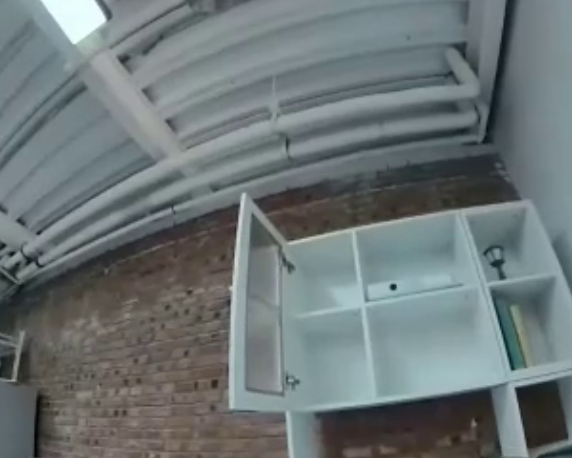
- Which is the more distant of pixel [460, 174] and pixel [357, 415]?
= pixel [460, 174]
- Is the cabinet door seen at [262, 308] nearer the camera than pixel [433, 98] is? Answer yes or no.
= yes
- Find the real distance, not the image one, between pixel [367, 193] and the cabinet door seen at [262, 308]. (in cm) Just the number.
= 105.5
- Looking at this photo, would you say pixel [367, 193] is nearer to the camera than pixel [471, 283]? Answer yes or no.
= no
- Which is nearer to us in this shot, pixel [143, 241] or pixel [428, 350]?
= pixel [428, 350]
- Could you tell me how far apart pixel [433, 98] and pixel [471, 283] really are in cm? Just the number.
= 91.1
